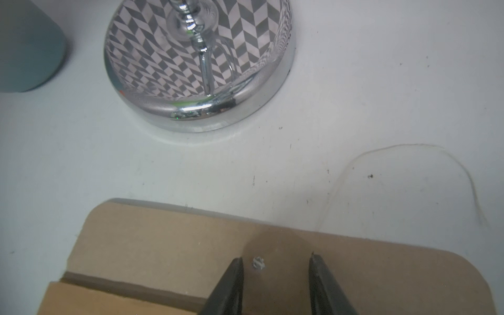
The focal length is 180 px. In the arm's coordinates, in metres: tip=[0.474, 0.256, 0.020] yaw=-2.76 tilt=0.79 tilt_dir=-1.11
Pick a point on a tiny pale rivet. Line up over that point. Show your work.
Tiny pale rivet: pixel (258, 263)
Going straight down, the gripper lands at: (271, 261)
Offset right in the image ~ -0.007 m
Offset up in the image ~ -0.001 m
Image right, in the arm's axes = (cos(yaw), sin(yaw)) = (cos(-2.76), sin(-2.76)) = (-0.928, -0.372)
Image up, in the arm's axes = (-sin(yaw), cos(yaw)) = (0.372, -0.928)
Move = offset right * image right + offset up * image up = -0.007 * (-0.928, -0.372) + (-0.001) * (0.372, -0.928) = (0.006, 0.004) m
Goal = tip + move = (0.474, 0.256) + (0.006, 0.004) = (0.480, 0.260) m
Length of the move = sqrt(0.006**2 + 0.004**2) = 0.007 m
Lined up to begin with (within 0.02 m)? 0.007 < 0.02, so yes
